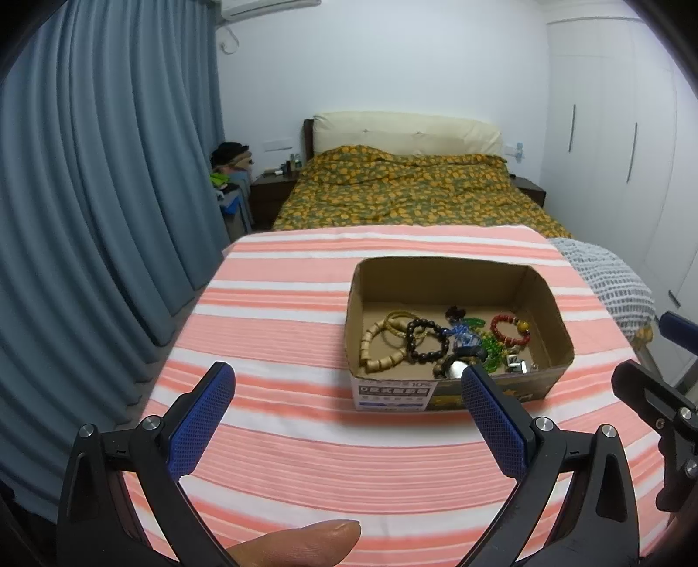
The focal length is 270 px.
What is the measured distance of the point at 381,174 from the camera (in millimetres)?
1669

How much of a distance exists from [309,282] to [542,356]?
15.36 inches

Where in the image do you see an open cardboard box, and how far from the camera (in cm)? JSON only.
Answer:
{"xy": [550, 301], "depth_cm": 28.9}

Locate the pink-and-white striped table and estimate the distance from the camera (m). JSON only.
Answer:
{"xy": [278, 332], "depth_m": 0.375}

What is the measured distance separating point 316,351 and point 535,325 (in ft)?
1.061

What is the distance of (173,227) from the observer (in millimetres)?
1222

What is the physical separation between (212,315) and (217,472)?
0.845 feet

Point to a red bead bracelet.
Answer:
(511, 329)

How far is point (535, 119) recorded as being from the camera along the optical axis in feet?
5.030

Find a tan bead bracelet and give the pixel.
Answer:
(375, 349)

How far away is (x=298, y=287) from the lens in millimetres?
454

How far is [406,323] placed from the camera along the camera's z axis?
367 mm

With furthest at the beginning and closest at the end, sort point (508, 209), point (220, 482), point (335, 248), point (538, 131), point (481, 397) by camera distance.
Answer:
point (538, 131), point (508, 209), point (335, 248), point (220, 482), point (481, 397)

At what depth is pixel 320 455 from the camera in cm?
23.9

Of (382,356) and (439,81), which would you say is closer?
(382,356)

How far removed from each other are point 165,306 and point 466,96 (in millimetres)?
2478

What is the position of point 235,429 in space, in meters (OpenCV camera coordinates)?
(-0.126, 0.160, 0.258)

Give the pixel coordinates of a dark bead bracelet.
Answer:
(425,340)

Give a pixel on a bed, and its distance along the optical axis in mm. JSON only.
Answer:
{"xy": [415, 192], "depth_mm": 1560}

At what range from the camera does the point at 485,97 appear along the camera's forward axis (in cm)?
151.2

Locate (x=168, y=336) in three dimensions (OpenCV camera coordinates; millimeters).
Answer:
(-917, 244, 1151)

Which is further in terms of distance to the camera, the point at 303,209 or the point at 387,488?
the point at 303,209

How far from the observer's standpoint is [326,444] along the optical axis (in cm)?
24.8
